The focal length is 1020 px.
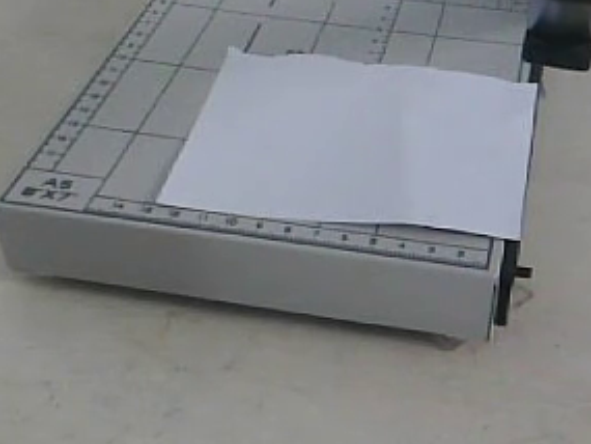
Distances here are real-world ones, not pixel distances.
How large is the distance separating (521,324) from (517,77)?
0.379 feet

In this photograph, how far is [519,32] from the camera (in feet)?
1.500

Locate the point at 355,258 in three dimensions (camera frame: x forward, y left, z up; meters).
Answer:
(0.343, -0.020, -0.012)

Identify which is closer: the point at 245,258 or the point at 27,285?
the point at 245,258

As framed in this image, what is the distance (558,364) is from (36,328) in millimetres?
186

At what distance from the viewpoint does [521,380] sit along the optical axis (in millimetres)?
347

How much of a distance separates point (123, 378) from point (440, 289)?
11.2 centimetres

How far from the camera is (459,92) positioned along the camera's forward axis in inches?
16.35

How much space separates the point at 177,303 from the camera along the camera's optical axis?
384 mm

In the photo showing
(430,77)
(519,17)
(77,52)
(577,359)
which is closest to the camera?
(577,359)

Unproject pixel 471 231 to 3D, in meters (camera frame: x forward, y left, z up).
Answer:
(0.348, -0.060, -0.003)

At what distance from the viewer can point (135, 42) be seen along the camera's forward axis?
45.6 cm

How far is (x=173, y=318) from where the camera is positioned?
378 millimetres

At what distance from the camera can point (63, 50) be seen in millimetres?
525

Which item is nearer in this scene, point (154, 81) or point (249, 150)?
point (249, 150)

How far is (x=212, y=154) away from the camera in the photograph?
1.281 feet

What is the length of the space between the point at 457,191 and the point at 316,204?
2.00 inches

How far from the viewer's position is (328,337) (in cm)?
36.6

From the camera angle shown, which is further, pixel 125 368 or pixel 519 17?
pixel 519 17

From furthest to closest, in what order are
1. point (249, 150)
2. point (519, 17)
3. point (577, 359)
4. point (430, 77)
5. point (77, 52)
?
point (77, 52) → point (519, 17) → point (430, 77) → point (249, 150) → point (577, 359)

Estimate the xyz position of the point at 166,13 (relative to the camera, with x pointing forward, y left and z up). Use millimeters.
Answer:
(475, 57, 93)

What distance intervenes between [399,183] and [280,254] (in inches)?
2.05

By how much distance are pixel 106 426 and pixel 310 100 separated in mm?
153
